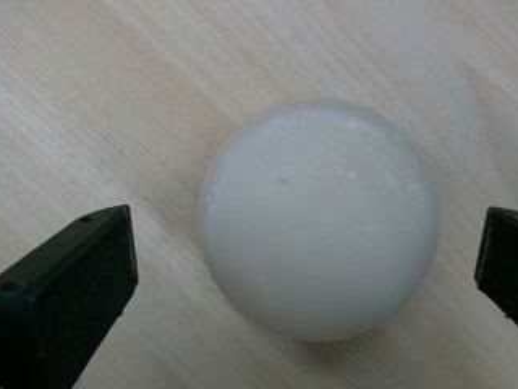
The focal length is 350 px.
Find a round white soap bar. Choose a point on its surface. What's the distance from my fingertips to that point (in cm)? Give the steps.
Where the fingertips would meet: at (302, 214), depth ≈ 11.2 cm
Round white soap bar: at (319, 211), depth ≈ 8.8 cm
Ahead = object depth − fingertip depth = 8.8 − 11.2 = -2.4 cm
Right of the fingertips ≈ 0.2 cm
Down from the fingertips ≈ -0.2 cm
Distance = √(ahead² + right² + down²) = √((-2.4)² + 0.2² + (-0.2)²) = 2.4 cm
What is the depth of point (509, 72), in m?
0.12
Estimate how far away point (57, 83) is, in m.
0.12
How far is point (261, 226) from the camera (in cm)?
8.9
